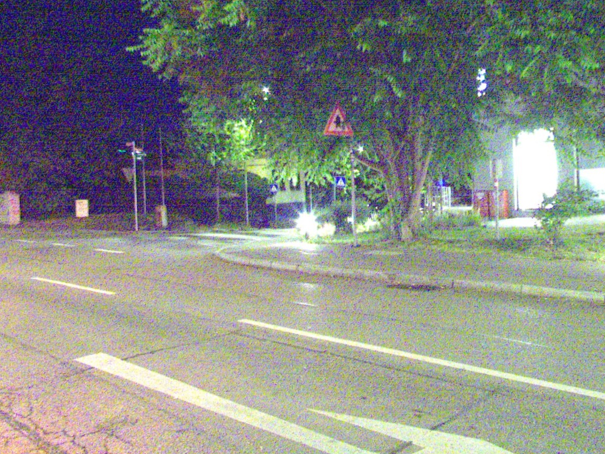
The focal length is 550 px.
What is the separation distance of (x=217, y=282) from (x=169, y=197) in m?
35.3

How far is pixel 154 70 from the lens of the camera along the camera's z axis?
1112 cm

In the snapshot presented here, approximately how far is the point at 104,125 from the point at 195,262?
2195cm

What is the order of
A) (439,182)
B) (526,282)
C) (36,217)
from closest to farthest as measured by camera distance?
1. (526,282)
2. (439,182)
3. (36,217)

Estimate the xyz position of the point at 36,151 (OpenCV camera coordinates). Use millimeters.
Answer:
(-13444, -3783, 29792)

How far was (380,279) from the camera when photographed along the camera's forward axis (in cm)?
913

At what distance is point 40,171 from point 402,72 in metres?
25.0

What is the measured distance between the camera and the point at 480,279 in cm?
807

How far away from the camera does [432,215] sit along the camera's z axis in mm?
16833

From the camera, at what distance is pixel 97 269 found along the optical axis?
12.1 metres

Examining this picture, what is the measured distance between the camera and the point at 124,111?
33084 millimetres

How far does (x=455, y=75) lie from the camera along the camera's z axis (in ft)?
32.8

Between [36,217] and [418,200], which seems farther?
[36,217]

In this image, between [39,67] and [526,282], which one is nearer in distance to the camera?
[526,282]

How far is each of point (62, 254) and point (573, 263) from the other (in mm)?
12942

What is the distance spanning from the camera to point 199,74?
11.6 meters

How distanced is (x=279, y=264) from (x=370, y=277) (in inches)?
89.2

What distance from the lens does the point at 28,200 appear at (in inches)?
1229

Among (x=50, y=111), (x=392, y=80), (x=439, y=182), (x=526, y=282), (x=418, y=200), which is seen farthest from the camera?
(x=50, y=111)

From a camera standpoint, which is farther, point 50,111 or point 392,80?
point 50,111

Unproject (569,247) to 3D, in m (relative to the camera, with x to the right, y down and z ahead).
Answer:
(5.33, 0.41, 10.59)

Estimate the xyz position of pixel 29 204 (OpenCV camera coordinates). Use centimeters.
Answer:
(-1478, -125, 3217)

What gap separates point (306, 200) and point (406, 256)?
40564 millimetres
